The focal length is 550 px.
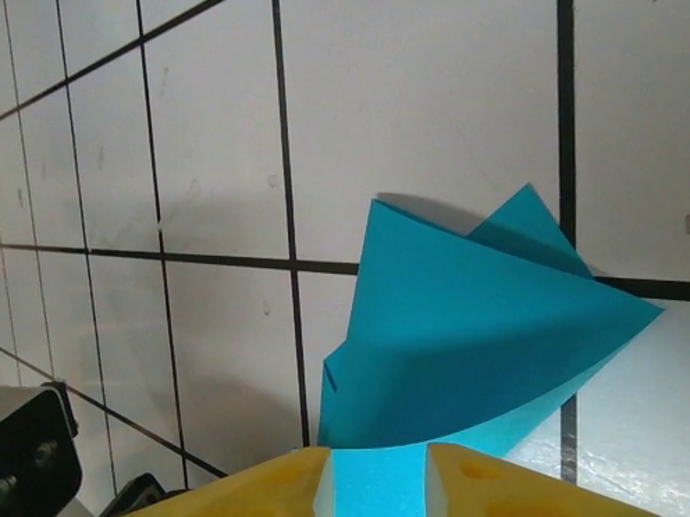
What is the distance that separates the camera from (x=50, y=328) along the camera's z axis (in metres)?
0.41

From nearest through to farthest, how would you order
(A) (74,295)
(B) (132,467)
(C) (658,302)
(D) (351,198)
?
(C) (658,302) → (D) (351,198) → (B) (132,467) → (A) (74,295)

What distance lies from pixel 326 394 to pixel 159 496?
0.10 meters

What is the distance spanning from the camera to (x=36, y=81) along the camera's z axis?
0.37 meters

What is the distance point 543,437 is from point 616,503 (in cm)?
7.0

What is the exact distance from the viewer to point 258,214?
208 mm

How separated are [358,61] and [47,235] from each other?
1.026 ft

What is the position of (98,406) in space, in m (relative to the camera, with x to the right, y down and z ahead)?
(-0.161, 0.097, 0.360)

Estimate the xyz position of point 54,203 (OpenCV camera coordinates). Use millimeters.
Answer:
(-192, -36, 370)

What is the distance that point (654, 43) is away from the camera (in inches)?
4.19

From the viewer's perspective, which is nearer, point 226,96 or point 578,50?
point 578,50

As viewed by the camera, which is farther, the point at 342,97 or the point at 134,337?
the point at 134,337

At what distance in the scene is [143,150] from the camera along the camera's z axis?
0.27 meters

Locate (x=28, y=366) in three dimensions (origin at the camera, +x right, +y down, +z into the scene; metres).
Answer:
(-0.268, 0.092, 0.470)

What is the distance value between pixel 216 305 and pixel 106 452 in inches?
7.51

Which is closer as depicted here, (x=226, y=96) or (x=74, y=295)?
(x=226, y=96)

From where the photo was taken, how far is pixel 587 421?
4.90 inches

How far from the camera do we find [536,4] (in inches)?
4.83

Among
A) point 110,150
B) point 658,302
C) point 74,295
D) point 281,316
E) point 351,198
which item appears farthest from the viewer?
point 74,295

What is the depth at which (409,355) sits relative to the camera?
15.8 centimetres

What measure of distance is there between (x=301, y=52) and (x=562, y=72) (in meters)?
0.09

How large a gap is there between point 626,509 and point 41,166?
0.41m

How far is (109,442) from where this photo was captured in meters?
0.35
